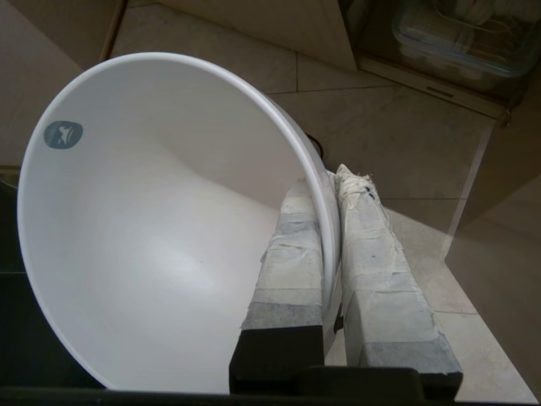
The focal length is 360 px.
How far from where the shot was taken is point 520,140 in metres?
0.670

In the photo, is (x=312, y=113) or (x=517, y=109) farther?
(x=312, y=113)

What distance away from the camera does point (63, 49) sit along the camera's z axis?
122.3 cm

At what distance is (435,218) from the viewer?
103.7 centimetres

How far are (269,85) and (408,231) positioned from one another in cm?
63.7

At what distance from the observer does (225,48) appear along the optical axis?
1.229 m

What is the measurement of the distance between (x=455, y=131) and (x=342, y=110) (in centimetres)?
33.7

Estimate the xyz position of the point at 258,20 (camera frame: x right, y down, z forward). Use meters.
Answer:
(-0.029, -0.474, 0.942)

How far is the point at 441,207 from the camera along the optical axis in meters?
1.030

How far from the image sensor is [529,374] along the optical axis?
376 mm

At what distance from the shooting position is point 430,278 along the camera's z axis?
1050mm

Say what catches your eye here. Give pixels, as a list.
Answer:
- white bowl (151, 237)

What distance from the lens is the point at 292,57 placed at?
1151mm

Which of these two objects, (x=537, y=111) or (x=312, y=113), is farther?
(x=312, y=113)

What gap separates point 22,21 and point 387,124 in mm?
1096

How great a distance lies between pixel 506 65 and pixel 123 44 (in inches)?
48.88

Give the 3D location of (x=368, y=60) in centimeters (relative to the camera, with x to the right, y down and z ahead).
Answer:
(26.9, -38.8, 97.0)

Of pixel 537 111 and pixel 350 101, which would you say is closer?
pixel 537 111
